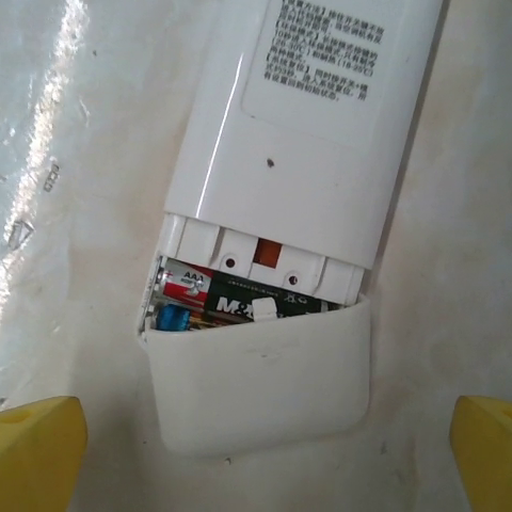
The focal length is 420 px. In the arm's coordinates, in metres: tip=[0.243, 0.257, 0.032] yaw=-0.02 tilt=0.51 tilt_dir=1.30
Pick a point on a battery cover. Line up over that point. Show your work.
Battery cover: pixel (261, 373)
Spot straight below the gripper: (263, 405)
Offset right in the picture: about 0.000 m
Offset up in the picture: about 0.008 m
Picture right, in the arm's axes = (cos(yaw), sin(yaw)) = (cos(-0.02), sin(-0.02)) = (1.000, -0.020)
Picture up, in the arm's axes = (-sin(yaw), cos(yaw)) = (0.020, 1.000)
Move = offset right * picture right + offset up * picture up = 0.000 * (1.000, -0.020) + 0.008 * (0.020, 1.000) = (0.000, 0.008) m
Target = tip + move = (0.243, 0.257) + (0.000, 0.008) = (0.243, 0.265) m
Distance to move = sqrt(0.000^2 + 0.008^2) = 0.008 m
Lined up already (within 0.02 m)? 0.008 < 0.02, so yes
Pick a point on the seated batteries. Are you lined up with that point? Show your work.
Seated batteries: pixel (245, 290)
Spot straight below the gripper: (263, 405)
Offset right in the picture: about -0.005 m
Offset up in the picture: about 0.029 m
Picture right, in the arm's axes = (cos(yaw), sin(yaw)) = (cos(-0.02), sin(-0.02)) = (1.000, -0.020)
Picture up, in the arm's axes = (-sin(yaw), cos(yaw)) = (0.020, 1.000)
Move = offset right * picture right + offset up * picture up = -0.005 * (1.000, -0.020) + 0.029 * (0.020, 1.000) = (-0.004, 0.029) m
Target = tip + move = (0.243, 0.257) + (-0.004, 0.029) = (0.239, 0.286) m
Distance to move = sqrt((-0.004)^2 + 0.029^2) = 0.029 m
Lined up (within 0.02 m)? 0.029 >= 0.02, so no
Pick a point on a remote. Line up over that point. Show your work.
Remote: pixel (298, 117)
Spot straight below the gripper: (263, 405)
Offset right in the picture: about 0.008 m
Offset up in the picture: about 0.070 m
Picture right, in the arm's axes = (cos(yaw), sin(yaw)) = (cos(-0.02), sin(-0.02)) = (1.000, -0.020)
Picture up, in the arm's axes = (-sin(yaw), cos(yaw)) = (0.020, 1.000)
Move = offset right * picture right + offset up * picture up = 0.008 * (1.000, -0.020) + 0.070 * (0.020, 1.000) = (0.009, 0.070) m
Target = tip + move = (0.243, 0.257) + (0.009, 0.070) = (0.252, 0.327) m
Distance to move = sqrt(0.009^2 + 0.070^2) = 0.071 m
Lined up already (within 0.02 m)? 0.071 >= 0.02, so no
